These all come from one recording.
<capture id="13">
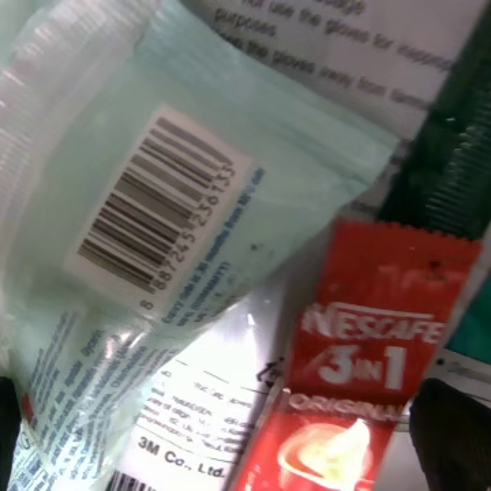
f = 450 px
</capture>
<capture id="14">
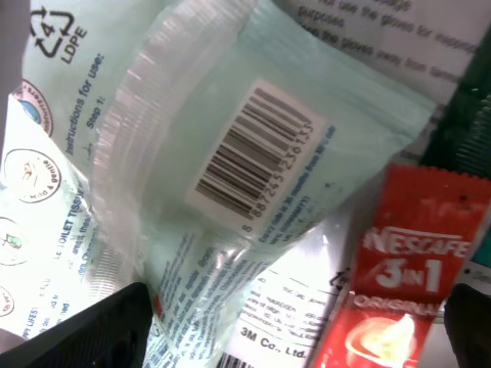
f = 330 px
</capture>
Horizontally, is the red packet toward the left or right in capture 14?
Right

